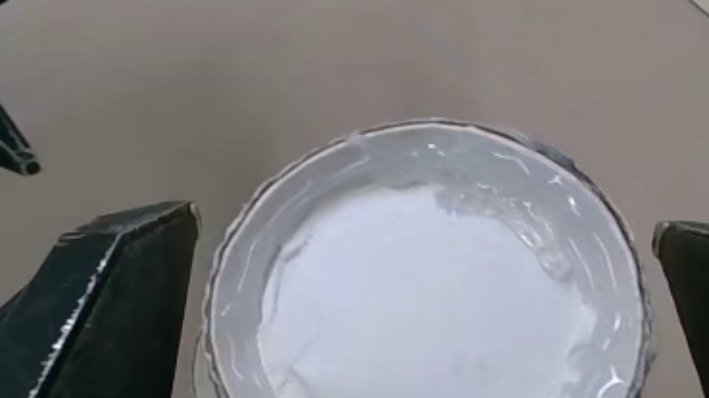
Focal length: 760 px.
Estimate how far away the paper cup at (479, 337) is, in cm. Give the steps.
True span ≈ 4.8 cm
Endpoints: (214, 268), (641, 380)
Apparent span = √((641 − 214)² + (380 − 268)²) = 441 px
Depth = focal length × true span ÷ apparent span = 760 × 4.8 ÷ 441 = 8.3 cm
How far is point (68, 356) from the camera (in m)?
0.062
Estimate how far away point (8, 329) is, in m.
0.064
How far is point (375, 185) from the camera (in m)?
0.098
